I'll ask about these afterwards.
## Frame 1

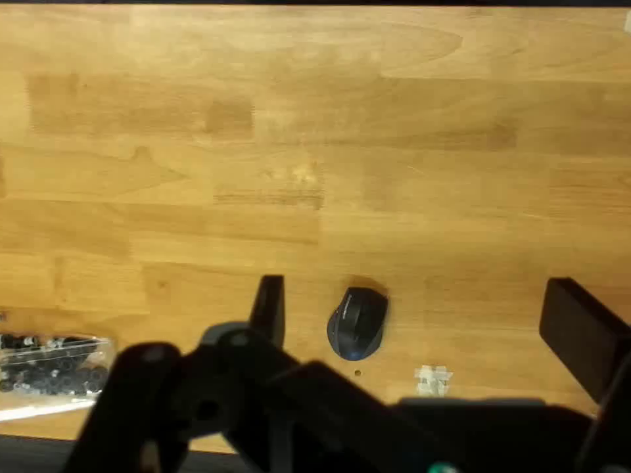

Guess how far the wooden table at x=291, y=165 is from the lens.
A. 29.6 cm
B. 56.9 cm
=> B
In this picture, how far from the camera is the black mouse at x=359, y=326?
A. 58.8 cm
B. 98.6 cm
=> A
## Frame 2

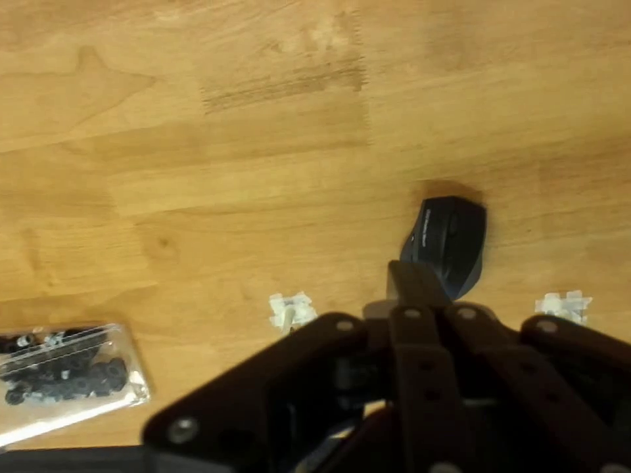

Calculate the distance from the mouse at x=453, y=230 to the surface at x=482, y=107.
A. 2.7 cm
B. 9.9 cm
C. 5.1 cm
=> B
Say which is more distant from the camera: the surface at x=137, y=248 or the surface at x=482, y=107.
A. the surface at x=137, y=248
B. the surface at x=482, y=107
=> A
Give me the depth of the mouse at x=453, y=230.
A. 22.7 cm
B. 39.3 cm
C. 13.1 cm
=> B
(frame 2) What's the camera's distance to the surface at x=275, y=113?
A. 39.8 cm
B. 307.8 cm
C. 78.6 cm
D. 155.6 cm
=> A
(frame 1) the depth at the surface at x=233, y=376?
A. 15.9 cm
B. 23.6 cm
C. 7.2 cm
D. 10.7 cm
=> D
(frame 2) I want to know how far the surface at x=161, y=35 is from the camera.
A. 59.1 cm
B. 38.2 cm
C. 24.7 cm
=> B
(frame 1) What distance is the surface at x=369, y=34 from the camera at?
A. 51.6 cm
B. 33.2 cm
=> A
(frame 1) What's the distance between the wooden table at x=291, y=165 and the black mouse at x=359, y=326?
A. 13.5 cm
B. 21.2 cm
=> B
